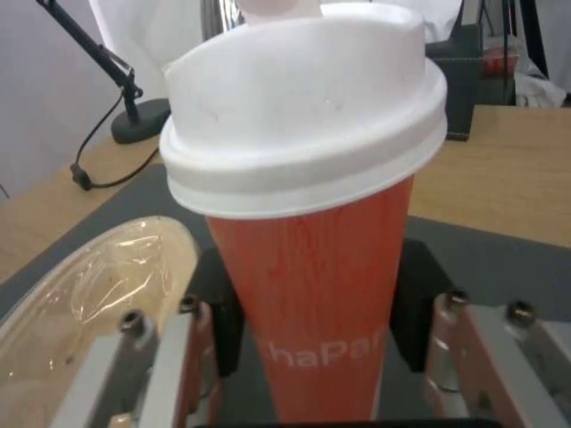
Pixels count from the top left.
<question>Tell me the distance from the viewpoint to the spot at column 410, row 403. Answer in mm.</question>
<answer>203 mm</answer>
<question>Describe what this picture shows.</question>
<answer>A red cup with a white lid is between the fingers of a gripper, above a table with a dark mat, a shallow beige dish and a black lamp in the background.</answer>
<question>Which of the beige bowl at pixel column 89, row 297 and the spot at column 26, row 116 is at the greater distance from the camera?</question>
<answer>The spot at column 26, row 116</answer>
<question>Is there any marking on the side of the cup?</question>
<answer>Yes, there is pale lettering on it, and the part in view looks like "haPar".</answer>
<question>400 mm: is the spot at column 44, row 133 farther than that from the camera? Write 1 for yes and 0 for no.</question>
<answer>1</answer>
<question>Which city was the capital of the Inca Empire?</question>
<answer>Cusco was the capital of the Inca Empire.</answer>
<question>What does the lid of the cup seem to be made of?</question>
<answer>The lid seems to be made of white plastic.</answer>
